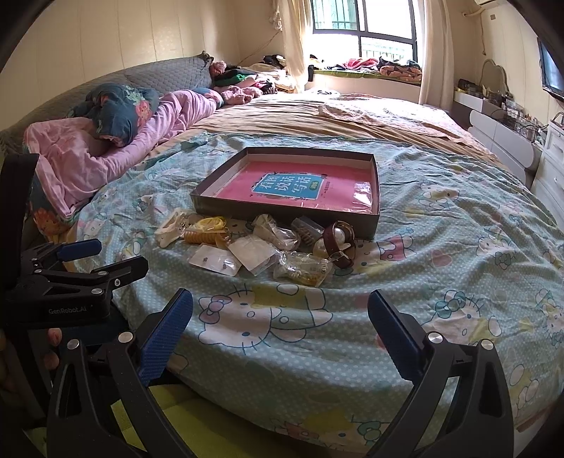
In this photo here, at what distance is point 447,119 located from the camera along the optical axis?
910 mm

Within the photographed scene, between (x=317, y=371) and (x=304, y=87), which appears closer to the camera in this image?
(x=317, y=371)

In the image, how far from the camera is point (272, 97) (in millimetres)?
1532

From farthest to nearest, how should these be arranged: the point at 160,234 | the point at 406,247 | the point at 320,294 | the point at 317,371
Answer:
1. the point at 160,234
2. the point at 406,247
3. the point at 320,294
4. the point at 317,371

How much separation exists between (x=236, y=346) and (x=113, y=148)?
80.7 centimetres

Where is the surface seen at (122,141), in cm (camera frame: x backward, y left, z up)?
(-56.9, 56.0, 32.2)

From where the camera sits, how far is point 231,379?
0.16 metres

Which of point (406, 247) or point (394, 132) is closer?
point (406, 247)

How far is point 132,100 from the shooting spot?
54.2 cm

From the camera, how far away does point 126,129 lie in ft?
1.74

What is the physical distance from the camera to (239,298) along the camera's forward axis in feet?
0.74

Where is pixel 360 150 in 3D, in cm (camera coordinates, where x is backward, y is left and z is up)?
(-51.9, -21.3, 21.5)

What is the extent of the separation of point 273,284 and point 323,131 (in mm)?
612

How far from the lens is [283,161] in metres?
0.49

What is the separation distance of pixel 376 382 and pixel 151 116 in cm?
104.8

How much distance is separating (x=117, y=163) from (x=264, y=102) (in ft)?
3.75

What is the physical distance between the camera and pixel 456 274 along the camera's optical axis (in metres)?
0.20

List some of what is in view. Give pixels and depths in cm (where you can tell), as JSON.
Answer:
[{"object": "box", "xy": [285, 211], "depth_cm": 29.2}, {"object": "quilt", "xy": [423, 225], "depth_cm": 27.9}, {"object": "strap", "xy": [340, 246]}]
